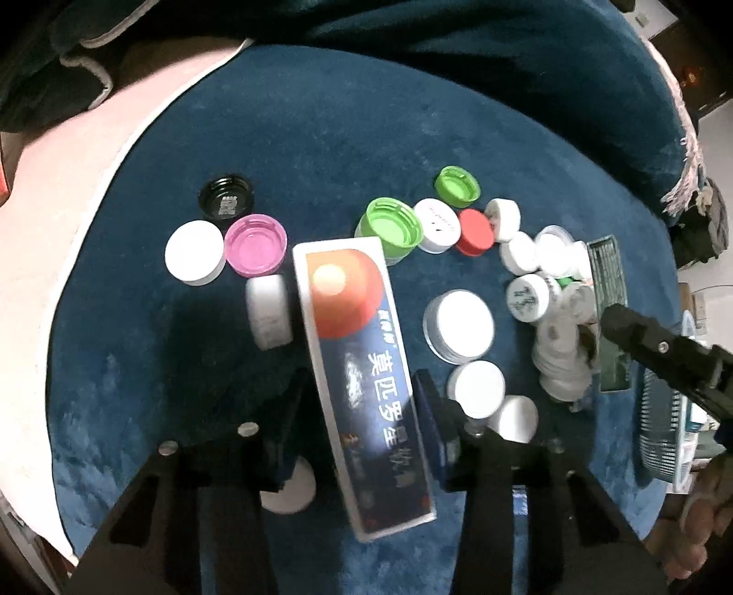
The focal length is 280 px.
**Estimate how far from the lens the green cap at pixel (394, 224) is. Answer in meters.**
~0.133 m

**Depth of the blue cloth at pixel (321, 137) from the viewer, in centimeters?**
~16.0 cm

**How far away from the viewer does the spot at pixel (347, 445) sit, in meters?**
~0.093 m

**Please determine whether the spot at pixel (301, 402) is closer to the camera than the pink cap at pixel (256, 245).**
Yes

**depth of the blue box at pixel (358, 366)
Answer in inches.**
~4.0 in

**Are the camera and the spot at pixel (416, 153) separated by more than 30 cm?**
No

